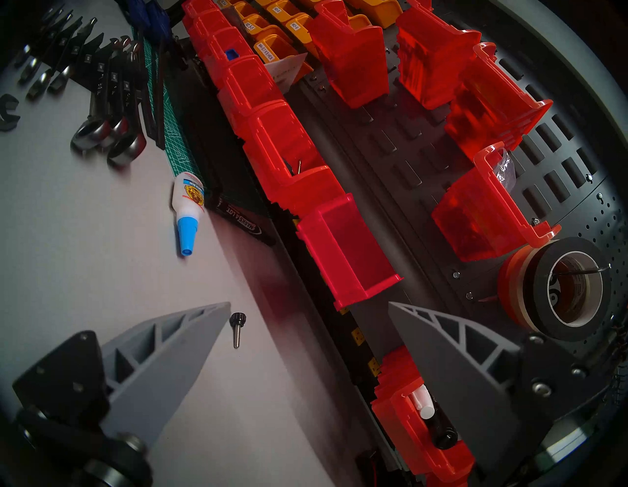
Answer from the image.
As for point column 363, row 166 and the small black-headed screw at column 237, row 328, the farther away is point column 363, row 166.
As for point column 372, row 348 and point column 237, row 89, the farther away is point column 372, row 348.
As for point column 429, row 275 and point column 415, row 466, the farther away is point column 429, row 275.
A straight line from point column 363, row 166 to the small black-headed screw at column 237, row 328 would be 326 millimeters long.
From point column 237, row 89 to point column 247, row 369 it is 313 millimeters.
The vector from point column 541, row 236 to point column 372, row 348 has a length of 353 millimeters.
